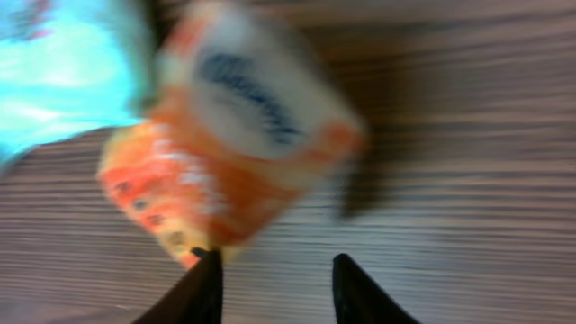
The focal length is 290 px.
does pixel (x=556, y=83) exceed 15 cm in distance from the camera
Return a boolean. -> False
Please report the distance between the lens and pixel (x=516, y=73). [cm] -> 8.1
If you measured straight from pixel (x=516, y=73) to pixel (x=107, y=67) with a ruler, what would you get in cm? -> 10.8
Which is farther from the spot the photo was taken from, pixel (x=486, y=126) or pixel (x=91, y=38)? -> pixel (x=486, y=126)
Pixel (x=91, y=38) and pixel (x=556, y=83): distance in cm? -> 12.1
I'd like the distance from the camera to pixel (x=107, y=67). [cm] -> 7.0
